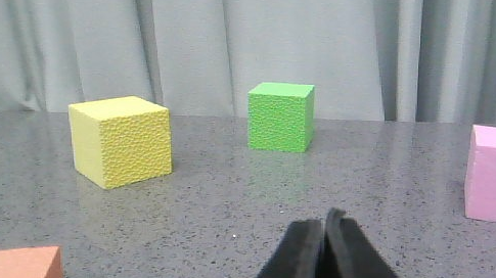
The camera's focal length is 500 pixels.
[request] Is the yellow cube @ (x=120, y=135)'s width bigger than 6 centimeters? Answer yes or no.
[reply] yes
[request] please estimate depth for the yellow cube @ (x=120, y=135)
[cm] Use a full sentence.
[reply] The distance from the camera to the yellow cube @ (x=120, y=135) is 40.9 centimeters.
